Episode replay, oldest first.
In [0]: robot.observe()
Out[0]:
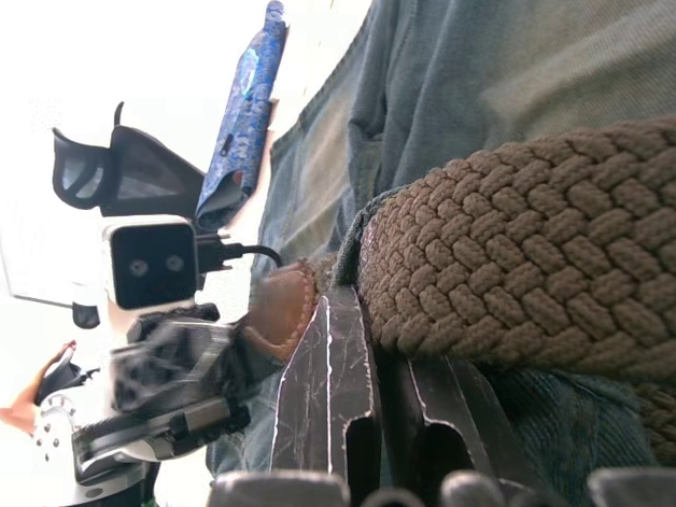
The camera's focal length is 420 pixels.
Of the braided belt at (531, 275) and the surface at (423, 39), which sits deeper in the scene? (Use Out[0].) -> surface at (423, 39)
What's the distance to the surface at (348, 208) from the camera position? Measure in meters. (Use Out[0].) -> 0.266
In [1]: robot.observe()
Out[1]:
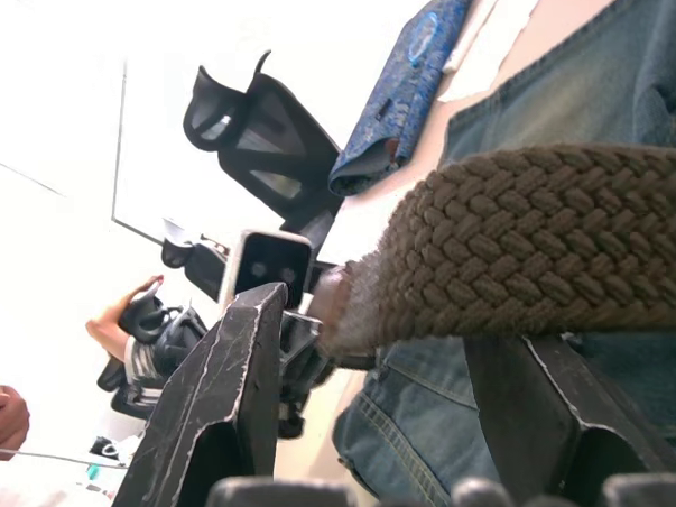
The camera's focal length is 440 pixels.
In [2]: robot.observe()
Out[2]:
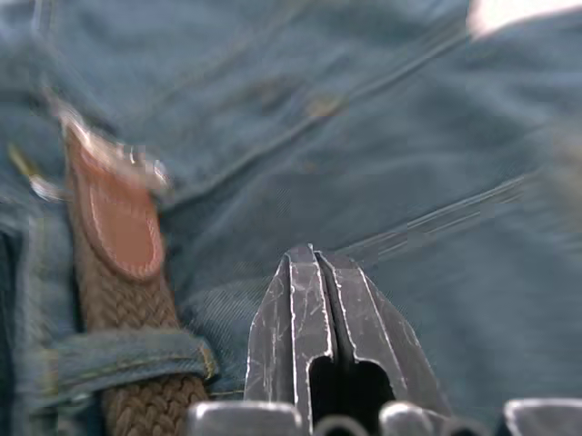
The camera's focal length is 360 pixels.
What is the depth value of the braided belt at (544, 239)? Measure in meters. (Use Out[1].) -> 0.070
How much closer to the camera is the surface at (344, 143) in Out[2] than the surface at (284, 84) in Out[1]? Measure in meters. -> 0.967
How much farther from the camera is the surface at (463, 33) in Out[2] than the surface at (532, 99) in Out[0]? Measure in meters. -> 0.067
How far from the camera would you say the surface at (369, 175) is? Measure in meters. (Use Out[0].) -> 0.249
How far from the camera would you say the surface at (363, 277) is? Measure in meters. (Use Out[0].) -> 0.086
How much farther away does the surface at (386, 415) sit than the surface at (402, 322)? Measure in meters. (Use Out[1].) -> 0.230
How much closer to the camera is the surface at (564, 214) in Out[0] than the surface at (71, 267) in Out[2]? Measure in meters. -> 0.062
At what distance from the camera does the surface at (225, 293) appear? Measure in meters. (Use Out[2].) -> 0.140
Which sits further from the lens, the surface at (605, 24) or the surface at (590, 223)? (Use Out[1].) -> surface at (605, 24)
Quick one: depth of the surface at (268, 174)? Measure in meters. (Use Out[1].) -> 1.328
